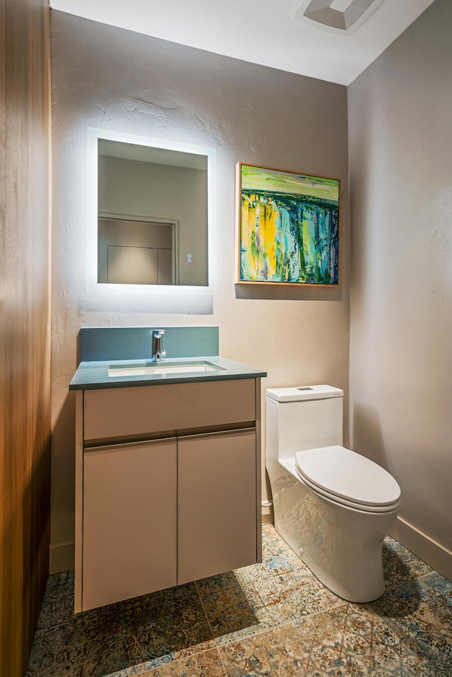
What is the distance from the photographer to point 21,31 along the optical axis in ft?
3.34

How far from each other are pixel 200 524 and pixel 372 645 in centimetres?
70

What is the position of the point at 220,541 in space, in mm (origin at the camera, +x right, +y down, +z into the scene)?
(-19, 728, 1281)

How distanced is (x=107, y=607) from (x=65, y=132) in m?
1.98

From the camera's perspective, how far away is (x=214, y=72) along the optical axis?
184 centimetres

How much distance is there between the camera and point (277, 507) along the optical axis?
1.83m

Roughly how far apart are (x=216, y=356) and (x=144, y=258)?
0.60 m

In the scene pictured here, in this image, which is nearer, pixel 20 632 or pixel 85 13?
pixel 20 632

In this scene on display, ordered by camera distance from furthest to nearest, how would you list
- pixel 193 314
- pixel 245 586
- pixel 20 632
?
pixel 193 314 > pixel 245 586 > pixel 20 632

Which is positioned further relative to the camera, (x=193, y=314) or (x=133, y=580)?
(x=193, y=314)

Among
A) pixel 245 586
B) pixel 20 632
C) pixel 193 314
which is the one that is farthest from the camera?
pixel 193 314

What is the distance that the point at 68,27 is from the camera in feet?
5.22

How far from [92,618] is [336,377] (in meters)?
1.62

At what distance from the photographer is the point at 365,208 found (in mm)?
2004

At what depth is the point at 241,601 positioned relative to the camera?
1.41 meters

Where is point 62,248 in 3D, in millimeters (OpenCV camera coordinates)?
(-724, -400, 1585)

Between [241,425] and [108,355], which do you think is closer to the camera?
[241,425]

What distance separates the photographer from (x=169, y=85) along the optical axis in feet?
5.75

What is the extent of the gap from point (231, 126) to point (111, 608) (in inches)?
88.4

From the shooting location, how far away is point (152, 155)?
5.63ft

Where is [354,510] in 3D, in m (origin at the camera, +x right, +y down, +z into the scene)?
(0.47, 0.62, 1.30)

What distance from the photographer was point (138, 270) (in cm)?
169

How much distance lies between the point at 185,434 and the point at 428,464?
115 cm
